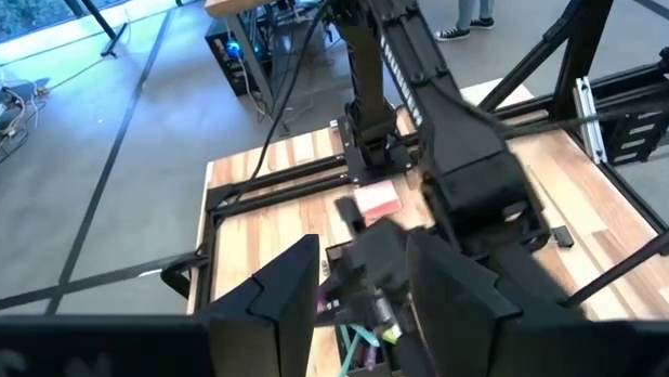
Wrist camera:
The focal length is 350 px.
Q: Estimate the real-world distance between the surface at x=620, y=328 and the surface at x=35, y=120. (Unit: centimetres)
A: 433.5 cm
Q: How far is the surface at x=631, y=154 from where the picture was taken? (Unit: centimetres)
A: 74.1 cm
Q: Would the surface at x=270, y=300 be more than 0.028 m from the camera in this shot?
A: yes
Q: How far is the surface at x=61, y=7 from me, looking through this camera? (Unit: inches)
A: 155.2 in
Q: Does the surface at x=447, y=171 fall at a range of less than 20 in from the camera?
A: yes
